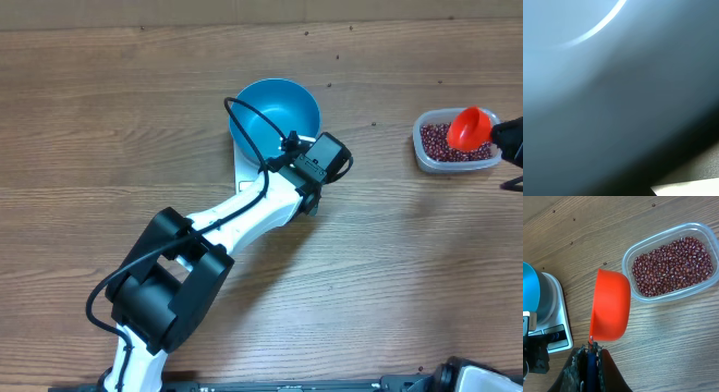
extra depth of the surface at (584, 239) over the surface at (527, 326) (inches):
5.4
the small white scale seen at (559, 318) depth estimate (inches):
16.9
the surface at (627, 247) behind the surface at (685, 329) (depth) (inches):
2.4
the surface at (622, 324) depth estimate (inches):
4.4
the surface at (704, 236) depth (inches):
12.4
the surface at (666, 214) z-depth (inches):
15.8
